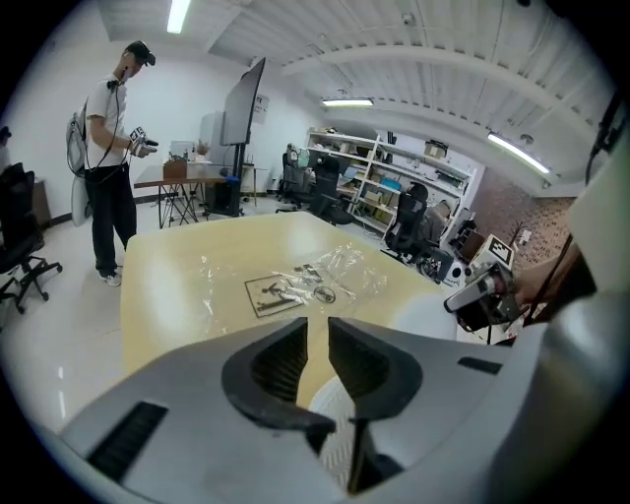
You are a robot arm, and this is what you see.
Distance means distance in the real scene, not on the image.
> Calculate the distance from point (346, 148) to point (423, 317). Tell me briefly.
The Euclidean distance from point (346, 148) to point (423, 317) measures 4.17 metres.
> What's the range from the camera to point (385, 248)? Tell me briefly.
The z-distance from the camera to point (385, 248) is 2.63 metres.
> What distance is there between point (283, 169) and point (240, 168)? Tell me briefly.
Point (283, 169) and point (240, 168) sit about 0.81 metres from each other.
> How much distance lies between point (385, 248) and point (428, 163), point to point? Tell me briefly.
From point (385, 248) to point (428, 163) it is 2.05 metres.
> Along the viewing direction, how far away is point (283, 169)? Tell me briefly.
Measured from the camera, point (283, 169) is 2.14 metres away.
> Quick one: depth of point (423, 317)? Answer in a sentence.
In this image, the depth of point (423, 317) is roughly 0.25 metres.
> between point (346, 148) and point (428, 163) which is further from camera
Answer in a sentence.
As for point (346, 148) and point (428, 163), the farther away is point (346, 148).
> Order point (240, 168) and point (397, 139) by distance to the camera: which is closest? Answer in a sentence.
In the depth comparison of point (240, 168) and point (397, 139), the closer one is point (240, 168).
